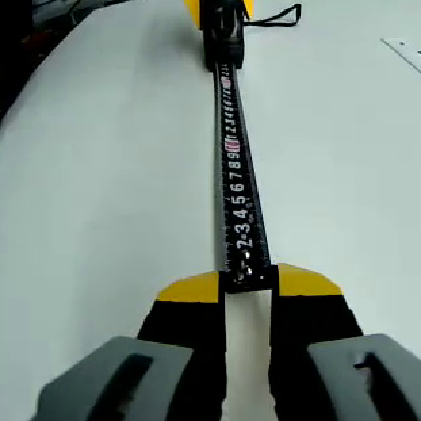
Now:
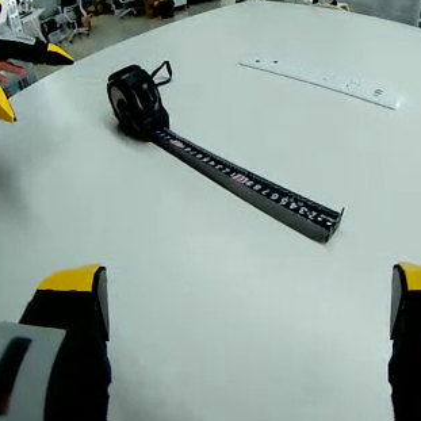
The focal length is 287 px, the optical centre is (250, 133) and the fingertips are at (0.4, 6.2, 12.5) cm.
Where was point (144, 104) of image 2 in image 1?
[216, 30]
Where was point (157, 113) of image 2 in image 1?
[232, 44]
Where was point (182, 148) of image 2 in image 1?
[224, 88]
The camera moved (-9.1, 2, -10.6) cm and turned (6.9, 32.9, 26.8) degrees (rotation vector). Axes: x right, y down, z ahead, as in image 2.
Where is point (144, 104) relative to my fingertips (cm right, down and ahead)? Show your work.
Same point in image 1: (216, 30)
Lens distortion: small
Without the rotation = (216, 30) rotated by (-6.9, -32.9, -26.8) degrees = (-31, 120)
Disparity in x = -31 - 144 = -175 px
Pixels from centre = -31 - 250 = -281 px
Depth = (focal length × move right - pixels from centre × move ahead) / disparity = (287 × (-9.1) - (-281) × (-10.6)) / (-175) = (-2611.7 - 2978.6) / (-175) = -5590.3 / (-175) = 31.9 cm
Right of the camera ≈ -12.5 cm
Down from the camera ≈ -3.4 cm
Offset = (right, down, depth) - fingertips = (-12.5, -3.4, 31.9) - (0.4, 6.2, 12.5) = (-12.9, -9.6, 19.4) cm
Would closing now pinch that exact spot? no
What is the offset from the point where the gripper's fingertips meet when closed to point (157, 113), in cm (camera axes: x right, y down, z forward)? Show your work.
Same point in image 1: (232, 44)
Lens distortion: small
Without the rotation = (232, 44) rotated by (-6.9, -32.9, -26.8) degrees = (4, 128)
Disparity in x = 4 - 157 = -153 px
Pixels from centre = 4 - 250 = -246 px
Depth = (focal length × move right - pixels from centre × move ahead) / disparity = (287 × (-9.1) - (-246) × (-10.6)) / (-153) = (-2611.7 - 2607.6) / (-153) = -5219.3 / (-153) = 34.1 cm
Right of the camera ≈ -11.5 cm
Down from the camera ≈ -2.5 cm
Offset = (right, down, depth) - fingertips = (-11.5, -2.5, 34.1) - (0.4, 6.2, 12.5) = (-11.9, -8.7, 21.6) cm
Would closing now pinch that exact spot? no
